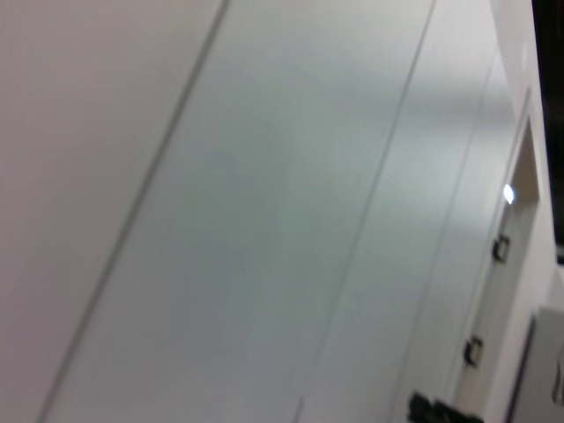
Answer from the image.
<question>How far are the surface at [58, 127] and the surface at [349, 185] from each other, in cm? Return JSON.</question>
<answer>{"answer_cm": 31.7}</answer>
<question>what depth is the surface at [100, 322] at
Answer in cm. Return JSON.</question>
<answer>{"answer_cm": 32.0}</answer>
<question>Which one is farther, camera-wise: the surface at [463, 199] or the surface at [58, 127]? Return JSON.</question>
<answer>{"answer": "surface at [463, 199]"}</answer>
